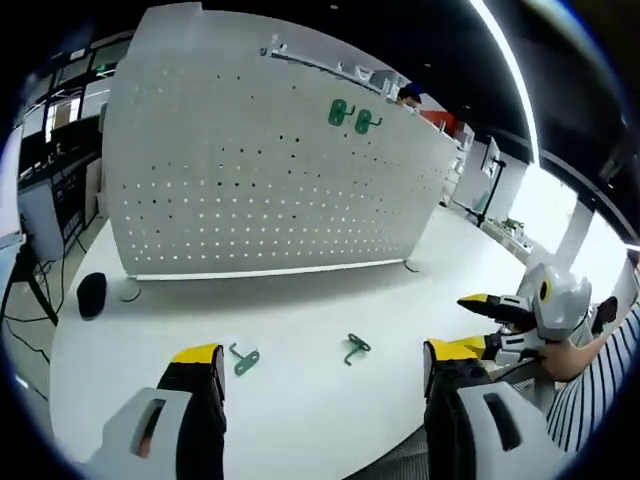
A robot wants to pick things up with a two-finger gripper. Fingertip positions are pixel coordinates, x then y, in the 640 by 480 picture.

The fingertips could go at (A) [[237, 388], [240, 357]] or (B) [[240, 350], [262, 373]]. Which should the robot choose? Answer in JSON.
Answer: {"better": "B", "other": "slips"}

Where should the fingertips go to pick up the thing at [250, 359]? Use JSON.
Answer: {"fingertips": [[239, 357], [255, 372]]}

